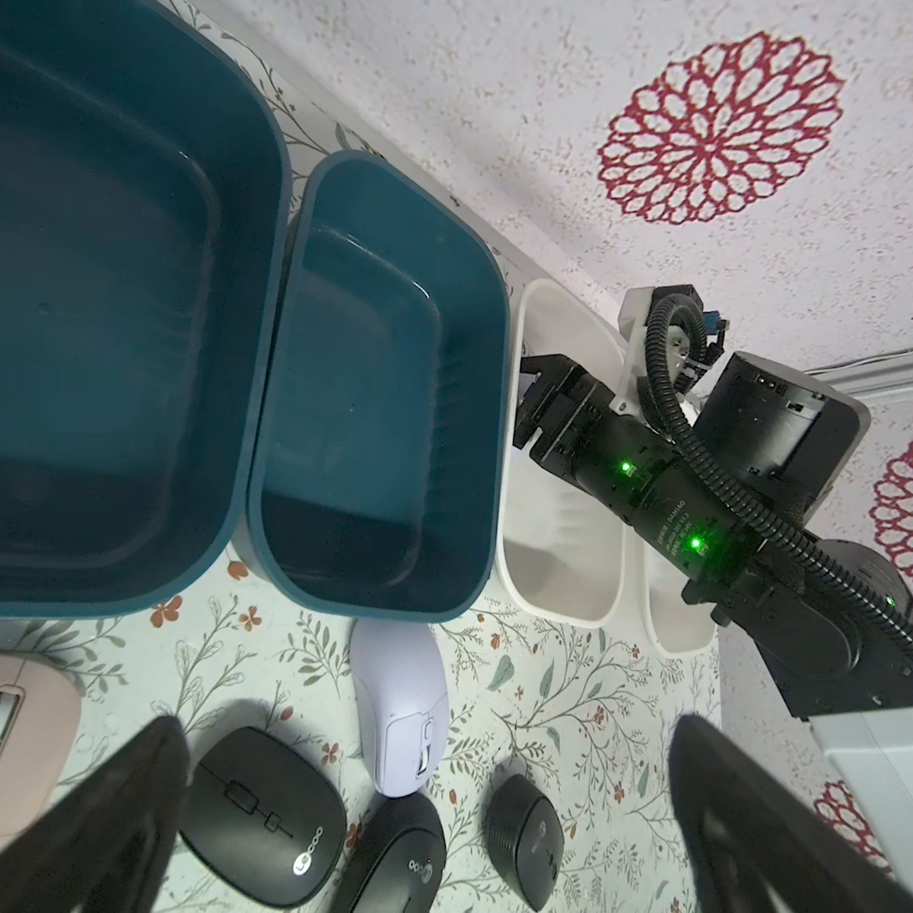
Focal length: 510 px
[request] fingers -> the black mice at [265, 809]: lateral, vertical, depth? Answer in a sentence.
[reply] To touch the black mice at [265, 809], the robot must shift its gripper 3.3 in to the left, 6.7 in down and 3.4 in forward.
[request] How far is the black mouse at [524, 828] from the tool's pointing line, up or down, in the wrist camera image? Answer in a sentence.
[reply] The up/down move of the end effector in its own frame that lines it up with the black mouse at [524, 828] is 11.9 in down.
[request] Figure out the distance from the fingertips to the white mouse at [397, 670]. Answer in a sentence.
[reply] Right now, the white mouse at [397, 670] is 8.9 in from the gripper tips.
[request] The black mouse at [524, 828] left of the gripper?
[reply] no
[request] What depth would a depth sensor at the camera report for the black mouse at [524, 828]? Answer in a sentence.
[reply] The camera depth at the black mouse at [524, 828] is 14.3 in.
